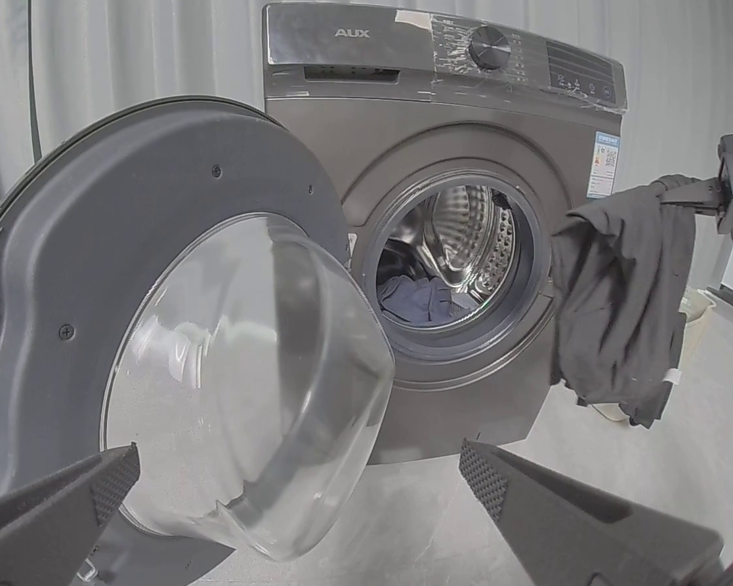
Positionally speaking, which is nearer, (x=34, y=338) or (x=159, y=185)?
(x=34, y=338)

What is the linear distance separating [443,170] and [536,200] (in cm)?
17.6

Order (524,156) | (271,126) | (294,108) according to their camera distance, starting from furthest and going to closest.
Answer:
(524,156) → (294,108) → (271,126)

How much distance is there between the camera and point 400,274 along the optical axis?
0.866 metres

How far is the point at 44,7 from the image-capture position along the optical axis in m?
0.526

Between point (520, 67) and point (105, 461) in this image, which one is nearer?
point (105, 461)

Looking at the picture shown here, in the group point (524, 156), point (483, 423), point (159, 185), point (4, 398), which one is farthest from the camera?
point (483, 423)

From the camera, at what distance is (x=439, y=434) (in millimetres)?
716

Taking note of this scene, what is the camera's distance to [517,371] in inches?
26.66

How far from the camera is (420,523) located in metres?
0.607

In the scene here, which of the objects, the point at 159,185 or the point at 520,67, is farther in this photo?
the point at 520,67

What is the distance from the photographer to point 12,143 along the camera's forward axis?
2.255 feet

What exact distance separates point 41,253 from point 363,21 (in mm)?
430

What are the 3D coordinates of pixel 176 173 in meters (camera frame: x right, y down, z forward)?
(-0.101, -0.066, 0.159)

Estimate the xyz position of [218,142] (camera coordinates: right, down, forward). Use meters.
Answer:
(-0.088, -0.093, 0.183)

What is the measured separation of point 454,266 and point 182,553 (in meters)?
0.837

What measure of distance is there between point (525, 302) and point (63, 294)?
64.7 centimetres

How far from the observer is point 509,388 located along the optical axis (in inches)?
27.41

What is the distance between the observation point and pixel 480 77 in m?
0.402

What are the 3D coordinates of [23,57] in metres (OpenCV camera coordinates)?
(-1.036, -0.758, 0.574)

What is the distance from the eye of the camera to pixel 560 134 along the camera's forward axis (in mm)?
472

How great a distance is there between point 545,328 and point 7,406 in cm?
74.3

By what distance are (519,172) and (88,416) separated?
580 mm
